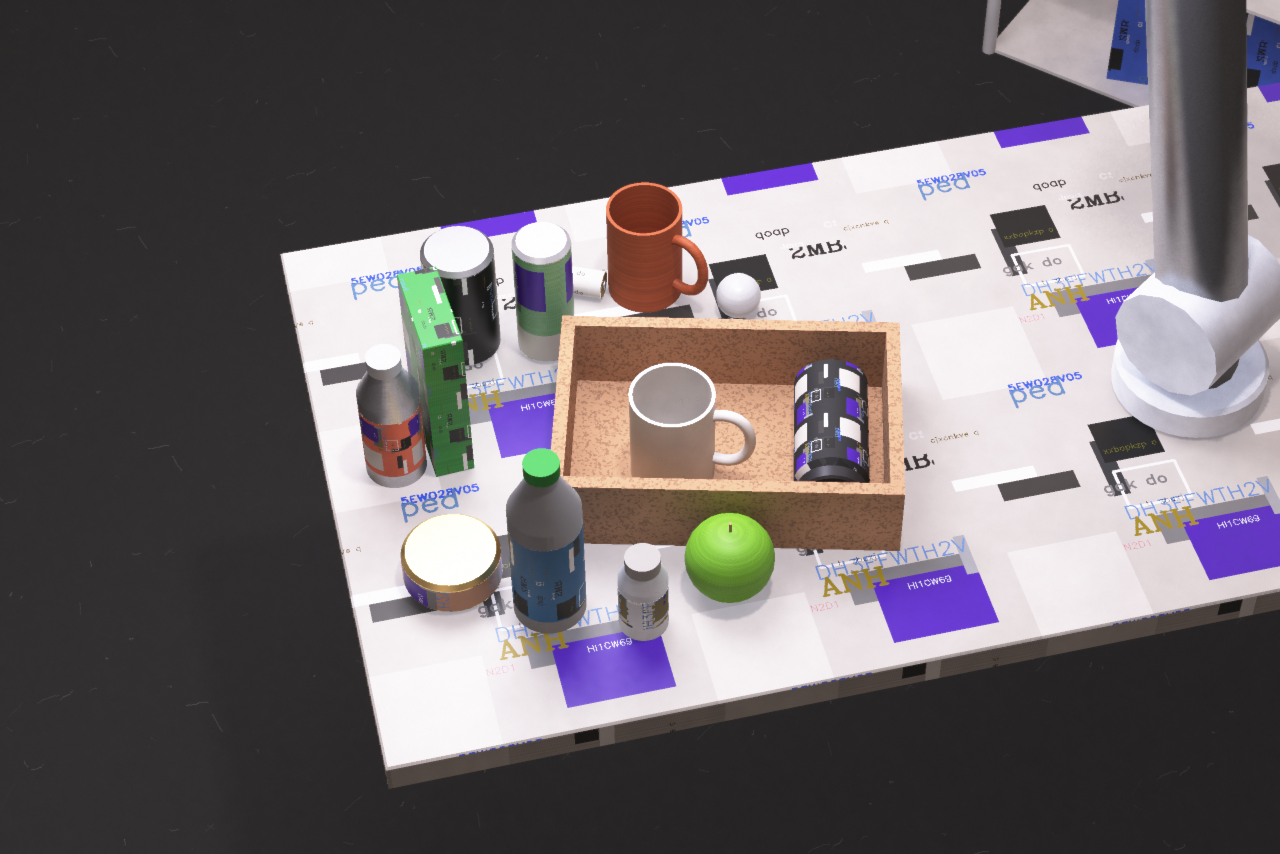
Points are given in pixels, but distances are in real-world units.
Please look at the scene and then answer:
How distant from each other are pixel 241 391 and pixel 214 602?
0.327 m

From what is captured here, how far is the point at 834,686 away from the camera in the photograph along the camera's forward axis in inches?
86.09

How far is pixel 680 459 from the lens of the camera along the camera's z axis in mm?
2265

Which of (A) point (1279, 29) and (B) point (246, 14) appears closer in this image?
(A) point (1279, 29)

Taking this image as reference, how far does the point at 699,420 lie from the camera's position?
2.238 meters

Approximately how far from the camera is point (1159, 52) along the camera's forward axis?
2119 mm

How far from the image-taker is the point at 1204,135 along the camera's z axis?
2151 mm

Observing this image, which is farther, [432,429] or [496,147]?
[496,147]

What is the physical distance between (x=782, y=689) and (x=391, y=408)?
1.342 feet

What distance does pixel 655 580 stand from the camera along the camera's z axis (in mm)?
2162

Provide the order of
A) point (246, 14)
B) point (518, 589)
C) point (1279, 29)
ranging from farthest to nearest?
point (246, 14), point (1279, 29), point (518, 589)

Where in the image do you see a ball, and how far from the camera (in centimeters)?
(738,295), 242.4 centimeters

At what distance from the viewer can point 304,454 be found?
3.172m

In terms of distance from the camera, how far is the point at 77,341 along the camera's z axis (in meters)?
3.302

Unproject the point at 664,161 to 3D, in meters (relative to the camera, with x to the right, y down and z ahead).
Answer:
(0.033, -0.352, 3.506)

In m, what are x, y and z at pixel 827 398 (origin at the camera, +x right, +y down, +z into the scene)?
(0.163, -0.025, 2.295)

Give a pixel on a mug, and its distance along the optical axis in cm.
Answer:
(679, 425), 223.4 cm

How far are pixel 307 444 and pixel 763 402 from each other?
3.124 feet

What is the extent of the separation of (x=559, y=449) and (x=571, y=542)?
135mm
